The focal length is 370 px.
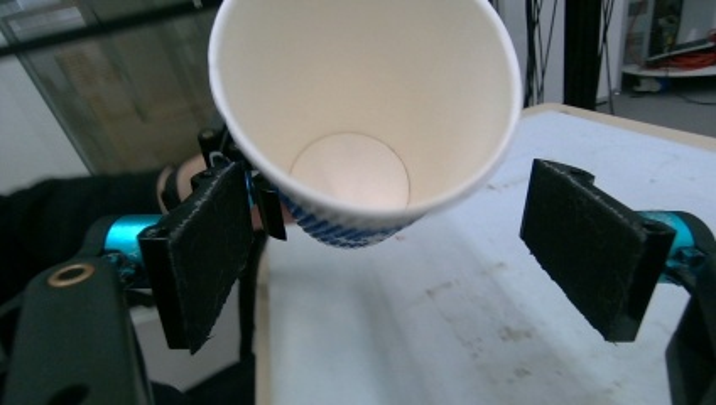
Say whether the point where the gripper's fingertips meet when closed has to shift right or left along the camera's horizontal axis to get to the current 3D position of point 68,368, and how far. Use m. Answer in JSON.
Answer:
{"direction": "left", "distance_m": 0.046}

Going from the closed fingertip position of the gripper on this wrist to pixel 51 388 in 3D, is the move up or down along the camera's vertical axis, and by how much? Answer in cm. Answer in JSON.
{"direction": "down", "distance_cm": 1.6}

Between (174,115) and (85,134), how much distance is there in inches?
15.40

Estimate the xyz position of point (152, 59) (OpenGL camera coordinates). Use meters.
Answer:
(-0.900, 0.624, -1.602)

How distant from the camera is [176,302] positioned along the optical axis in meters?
0.070

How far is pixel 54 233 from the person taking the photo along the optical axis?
318 millimetres

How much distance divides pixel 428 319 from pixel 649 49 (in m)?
3.477

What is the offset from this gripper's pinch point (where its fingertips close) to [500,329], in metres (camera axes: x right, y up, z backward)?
(0.094, -0.086, -0.151)

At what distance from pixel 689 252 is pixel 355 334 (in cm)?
24.8

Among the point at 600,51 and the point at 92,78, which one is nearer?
the point at 600,51

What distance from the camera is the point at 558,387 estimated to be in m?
0.218

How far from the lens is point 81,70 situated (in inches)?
60.83

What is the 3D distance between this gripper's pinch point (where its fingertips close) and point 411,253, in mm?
263

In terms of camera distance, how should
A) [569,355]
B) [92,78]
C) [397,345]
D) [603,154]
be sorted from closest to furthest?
[569,355] → [397,345] → [603,154] → [92,78]

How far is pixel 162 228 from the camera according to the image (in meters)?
0.070

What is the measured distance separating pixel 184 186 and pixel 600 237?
0.282 m

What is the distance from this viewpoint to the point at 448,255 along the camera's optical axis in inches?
13.88

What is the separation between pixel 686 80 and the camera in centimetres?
259.4

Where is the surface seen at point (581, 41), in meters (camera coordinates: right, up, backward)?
(0.768, 0.551, -1.249)

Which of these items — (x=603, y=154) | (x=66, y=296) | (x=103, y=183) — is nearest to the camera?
(x=66, y=296)

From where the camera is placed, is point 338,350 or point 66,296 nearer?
point 66,296

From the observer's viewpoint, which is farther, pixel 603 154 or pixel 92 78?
pixel 92 78

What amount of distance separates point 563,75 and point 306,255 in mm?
1354

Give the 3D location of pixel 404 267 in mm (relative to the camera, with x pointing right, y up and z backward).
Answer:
(45, -63, -350)

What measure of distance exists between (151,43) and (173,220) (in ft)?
6.067

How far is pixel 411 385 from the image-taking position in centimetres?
24.2

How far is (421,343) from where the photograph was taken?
26.9cm
